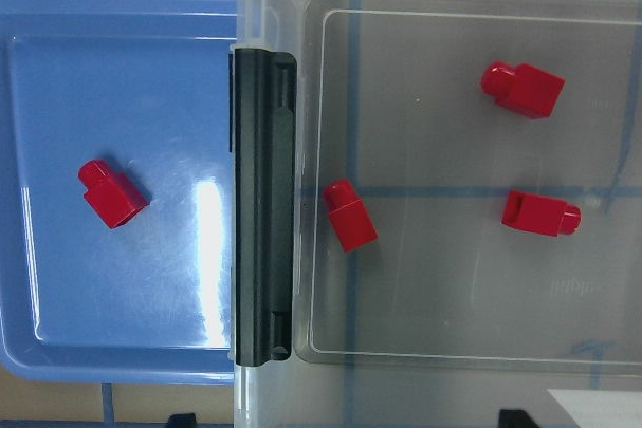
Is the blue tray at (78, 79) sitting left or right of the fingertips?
left
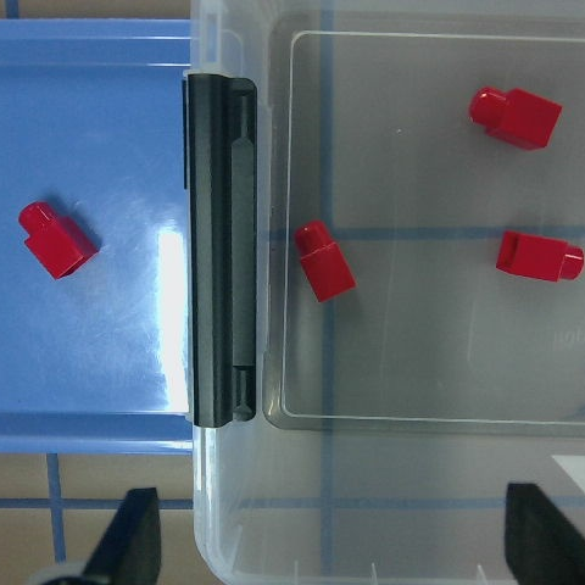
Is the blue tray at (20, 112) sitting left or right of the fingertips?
left
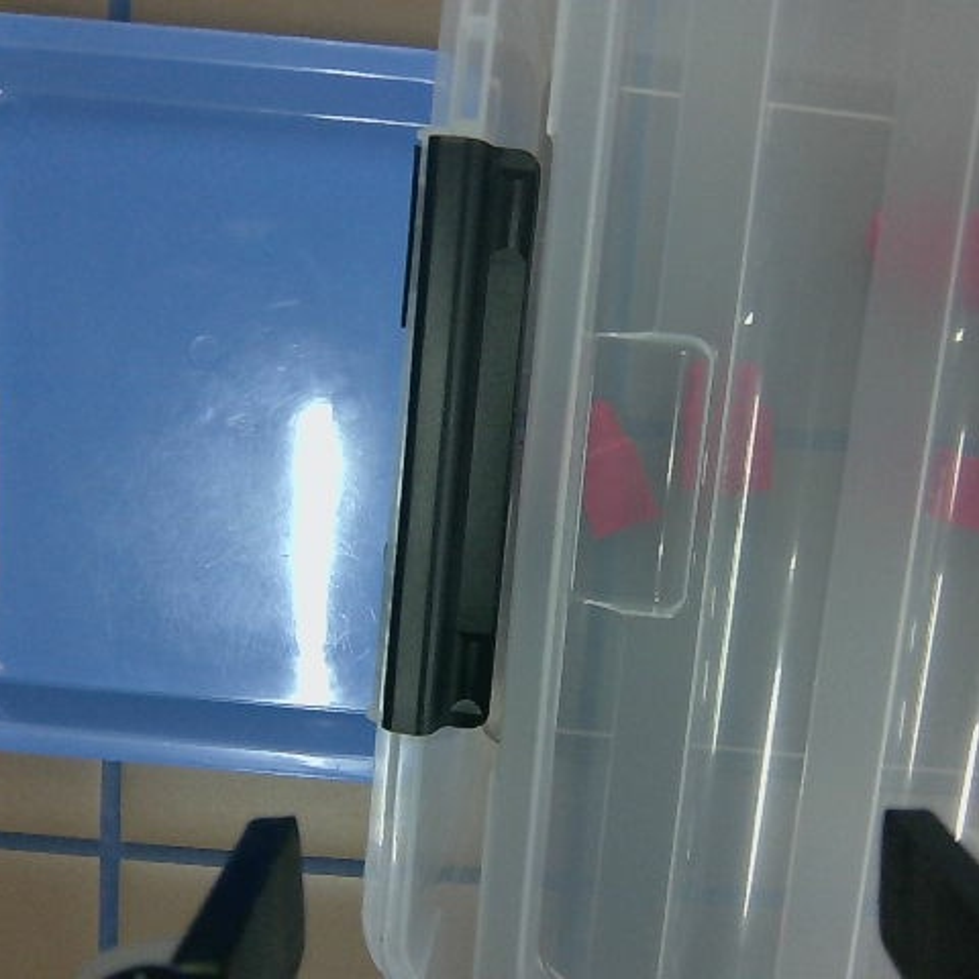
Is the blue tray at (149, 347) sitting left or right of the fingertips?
left
